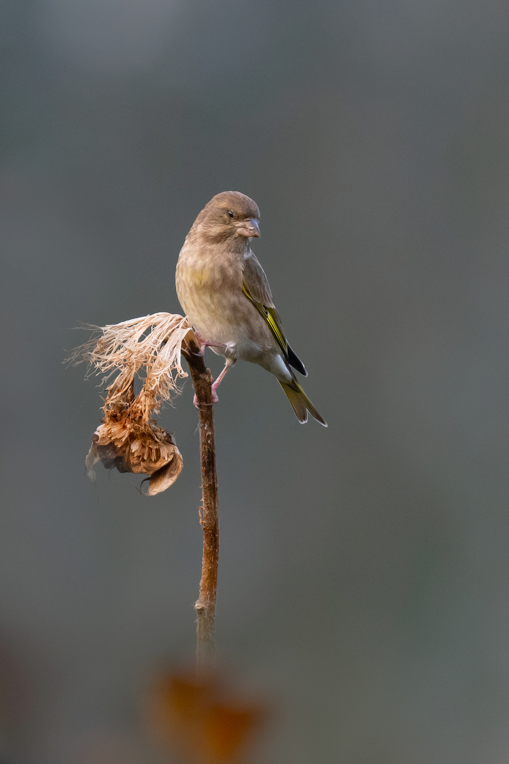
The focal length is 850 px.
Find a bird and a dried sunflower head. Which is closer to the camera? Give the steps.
Bird: at (235, 296), depth ≈ 54.6 cm
Dried sunflower head: at (131, 411), depth ≈ 43.2 cm
Comparison: 43.2 < 54.6
Closer to the camera: dried sunflower head
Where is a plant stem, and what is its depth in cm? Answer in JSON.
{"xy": [207, 507], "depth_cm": 40.7}
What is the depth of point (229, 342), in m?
0.538
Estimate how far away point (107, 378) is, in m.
0.446
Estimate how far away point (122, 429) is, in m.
0.427
